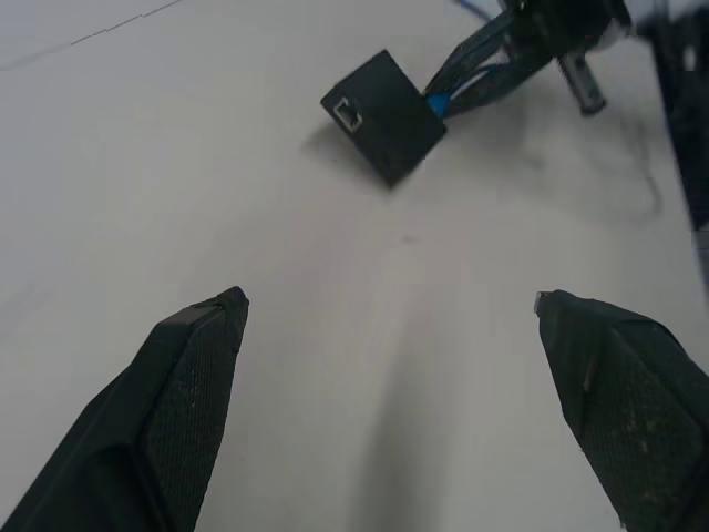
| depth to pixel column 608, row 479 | 2.9 inches. |
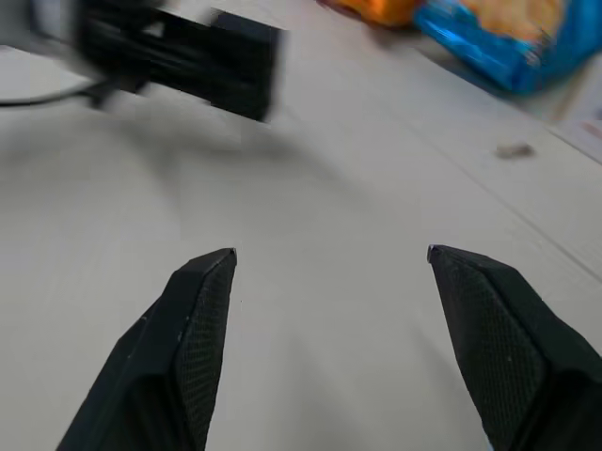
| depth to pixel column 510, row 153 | 11.9 inches. |
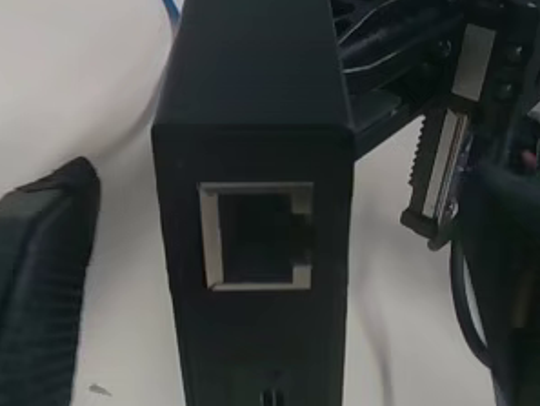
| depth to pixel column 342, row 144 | 3.2 inches. |
